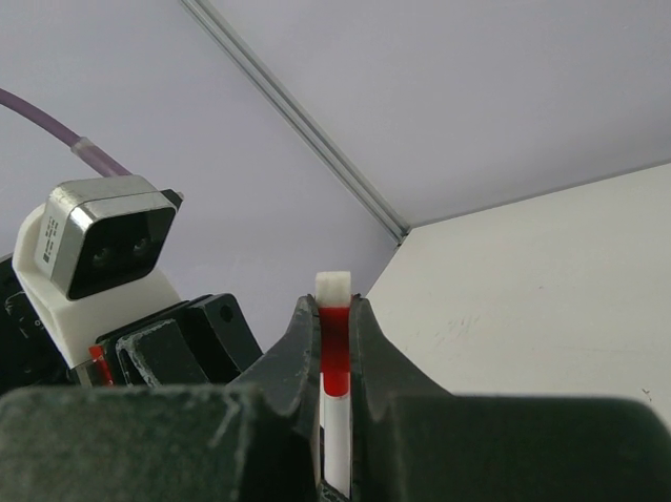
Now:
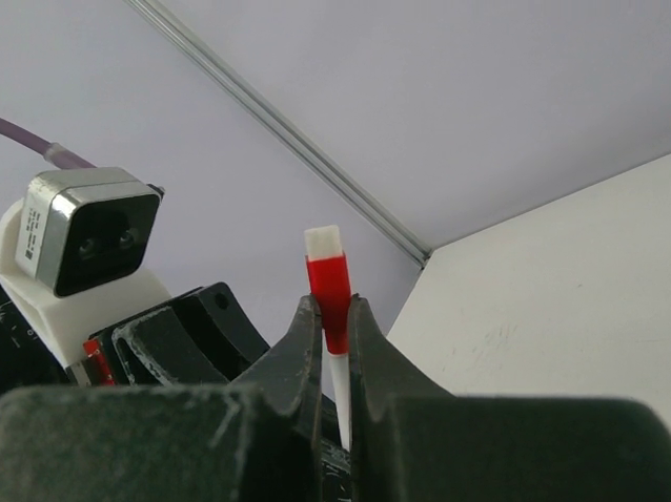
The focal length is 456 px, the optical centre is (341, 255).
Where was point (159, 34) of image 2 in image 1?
out of view
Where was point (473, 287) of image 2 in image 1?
[445, 273]
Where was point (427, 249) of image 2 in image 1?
[406, 226]
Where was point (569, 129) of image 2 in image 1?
[555, 133]
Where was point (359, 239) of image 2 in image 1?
[342, 213]
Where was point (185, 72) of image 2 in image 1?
[181, 21]
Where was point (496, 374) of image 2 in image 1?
[454, 360]
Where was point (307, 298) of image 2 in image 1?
on the gripper
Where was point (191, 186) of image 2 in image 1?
[179, 142]
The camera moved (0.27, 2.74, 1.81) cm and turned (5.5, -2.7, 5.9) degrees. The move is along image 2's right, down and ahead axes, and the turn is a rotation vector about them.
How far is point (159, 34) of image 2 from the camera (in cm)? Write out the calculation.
In image 1: out of view, so can't triangulate
Depth by eye ~ 77.6 cm
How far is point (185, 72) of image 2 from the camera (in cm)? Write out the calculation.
In image 1: (181, 21)
Lens distortion: small
Without the rotation = (181, 21) rotated by (-5.5, 2.7, -5.9) degrees = (191, 92)
Disparity in y = 92 - 72 = 20 px
Pixels from centre = 92 - 255 = -163 px
Depth = (focal length * move down - pixels from centre * move ahead) / disparity = (456 * 2.74 - (-163) * 1.81) / 20 = (1249.44 - (-295.03)) / 20 = 1544.47 / 20 = 77.2 cm
